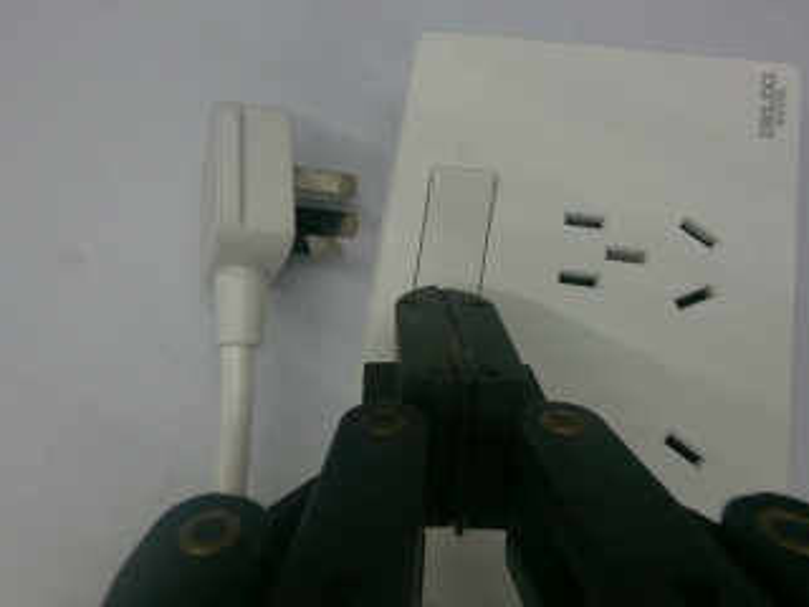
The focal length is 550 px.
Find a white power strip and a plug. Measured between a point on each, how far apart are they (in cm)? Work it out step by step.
White power strip: at (595, 188), depth ≈ 11.6 cm
Plug: at (256, 226), depth ≈ 11.0 cm
Offset in the image plane ≈ 7.0 cm
Depth offset = 11.6 − 11.0 = 0.6 cm
Straight-line distance = √(offset in the image plane² + depth offset²) = √(7.0² + 0.6²) = 7.0 cm
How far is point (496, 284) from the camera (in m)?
0.113
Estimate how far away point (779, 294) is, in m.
0.109
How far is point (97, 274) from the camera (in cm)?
14.8
